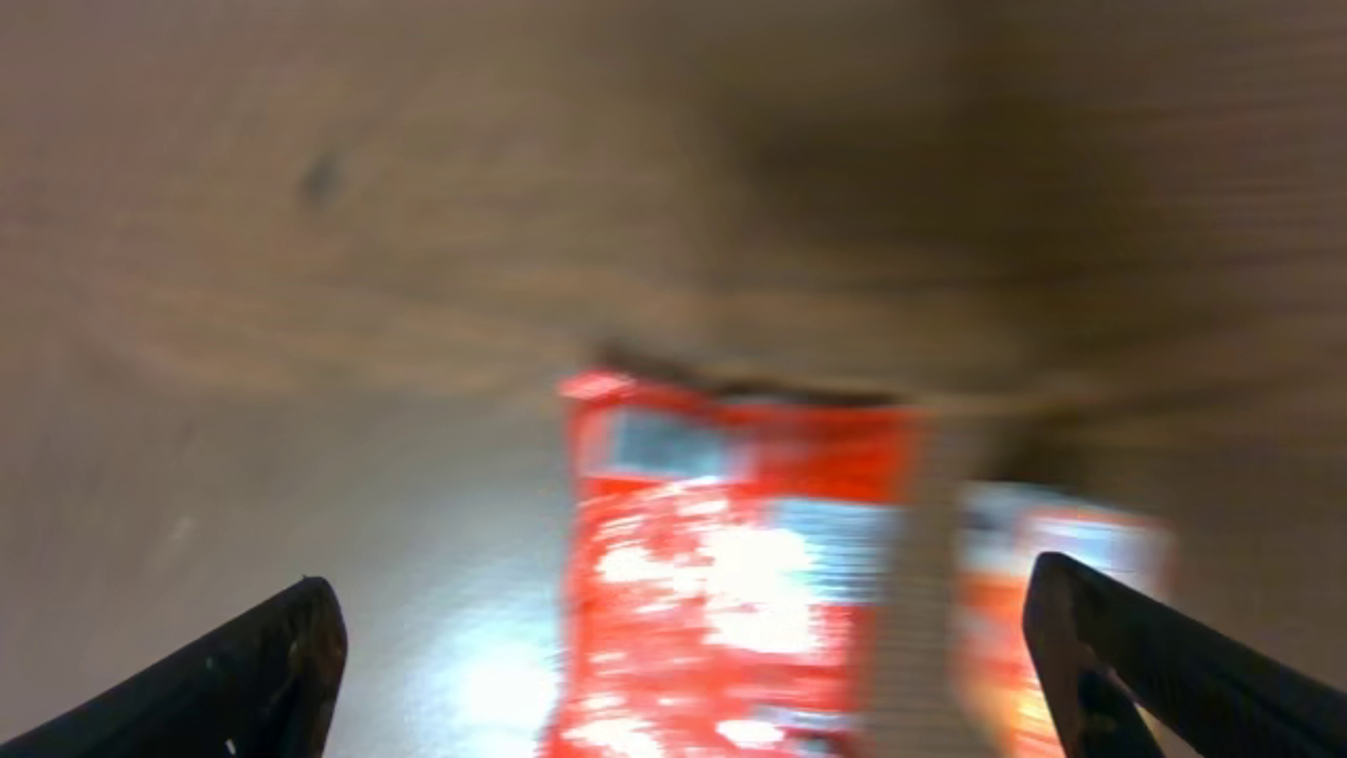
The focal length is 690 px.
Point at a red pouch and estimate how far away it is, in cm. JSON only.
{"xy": [741, 519], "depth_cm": 20.8}
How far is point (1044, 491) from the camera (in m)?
0.224
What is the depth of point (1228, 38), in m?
0.233
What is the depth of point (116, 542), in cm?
24.6
